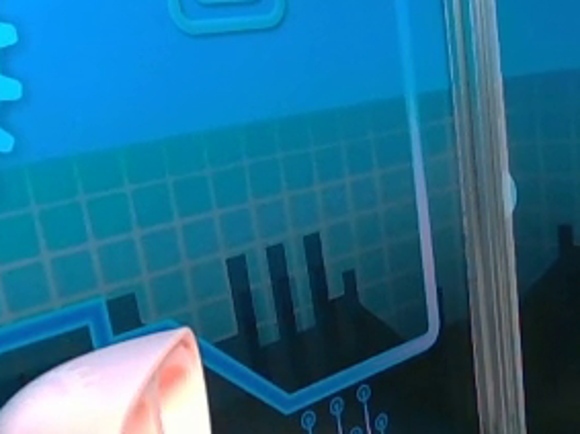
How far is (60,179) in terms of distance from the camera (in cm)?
58.2

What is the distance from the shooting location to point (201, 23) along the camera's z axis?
0.655 metres

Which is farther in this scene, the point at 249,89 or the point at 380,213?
the point at 380,213

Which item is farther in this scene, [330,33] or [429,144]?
[429,144]

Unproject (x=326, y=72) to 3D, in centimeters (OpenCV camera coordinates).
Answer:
(3.3, -12.8, 73.8)

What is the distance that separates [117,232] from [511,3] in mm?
457

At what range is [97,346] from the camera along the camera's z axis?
1.971ft

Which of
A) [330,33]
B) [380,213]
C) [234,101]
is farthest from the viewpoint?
[380,213]

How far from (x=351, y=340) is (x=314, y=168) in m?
0.171

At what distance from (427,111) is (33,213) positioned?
42.1cm

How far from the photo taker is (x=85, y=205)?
595mm

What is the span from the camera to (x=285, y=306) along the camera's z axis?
717 millimetres

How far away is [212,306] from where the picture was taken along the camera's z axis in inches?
26.26

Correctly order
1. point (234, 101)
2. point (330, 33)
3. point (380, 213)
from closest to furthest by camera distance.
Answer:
point (234, 101) → point (330, 33) → point (380, 213)

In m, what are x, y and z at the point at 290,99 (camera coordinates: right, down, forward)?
(0.000, -0.101, 0.714)

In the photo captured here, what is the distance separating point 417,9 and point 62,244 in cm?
42.8

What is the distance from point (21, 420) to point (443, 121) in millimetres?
804

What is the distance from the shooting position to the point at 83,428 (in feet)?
0.195

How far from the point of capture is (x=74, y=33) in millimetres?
589

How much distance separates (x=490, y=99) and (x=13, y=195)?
0.491 metres

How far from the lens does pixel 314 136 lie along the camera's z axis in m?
0.732

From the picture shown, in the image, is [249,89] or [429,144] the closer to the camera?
[249,89]

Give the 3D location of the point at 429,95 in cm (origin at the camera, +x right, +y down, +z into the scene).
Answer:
(14.1, -12.1, 82.2)
